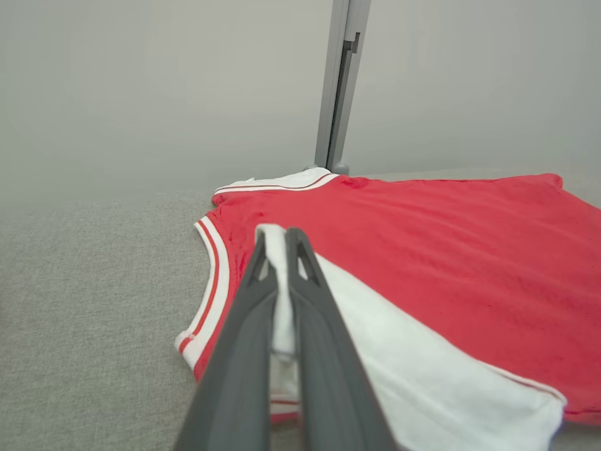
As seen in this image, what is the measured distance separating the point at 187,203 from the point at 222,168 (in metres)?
0.317

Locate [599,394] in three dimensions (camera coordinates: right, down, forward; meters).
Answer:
(0.178, 0.101, 0.190)

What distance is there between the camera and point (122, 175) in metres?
0.614

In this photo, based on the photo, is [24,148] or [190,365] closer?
[190,365]

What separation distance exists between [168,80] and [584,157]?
42.57 inches

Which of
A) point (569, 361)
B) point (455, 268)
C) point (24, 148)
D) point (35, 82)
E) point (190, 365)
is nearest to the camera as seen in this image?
point (190, 365)

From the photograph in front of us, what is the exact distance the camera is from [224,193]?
350 millimetres

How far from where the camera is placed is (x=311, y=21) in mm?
541

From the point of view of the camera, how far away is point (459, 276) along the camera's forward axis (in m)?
0.268

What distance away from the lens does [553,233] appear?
31.3 centimetres

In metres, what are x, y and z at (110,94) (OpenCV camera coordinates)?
(-0.322, -0.223, 0.528)

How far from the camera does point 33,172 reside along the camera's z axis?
568mm

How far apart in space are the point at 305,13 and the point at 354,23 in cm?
9.3

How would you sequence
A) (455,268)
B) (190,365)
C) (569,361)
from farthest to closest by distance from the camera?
(455,268)
(569,361)
(190,365)

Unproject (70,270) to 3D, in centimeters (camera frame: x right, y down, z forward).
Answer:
(-18.5, 3.7, 25.1)

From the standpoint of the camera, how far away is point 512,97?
2.391ft

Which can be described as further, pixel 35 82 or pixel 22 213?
pixel 35 82

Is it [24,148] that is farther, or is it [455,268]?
[24,148]

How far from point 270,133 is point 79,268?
46.1cm

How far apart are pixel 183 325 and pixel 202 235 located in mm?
97

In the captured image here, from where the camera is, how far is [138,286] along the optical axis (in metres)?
0.241

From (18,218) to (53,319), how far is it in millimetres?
182

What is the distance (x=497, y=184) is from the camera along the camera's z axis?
400 mm
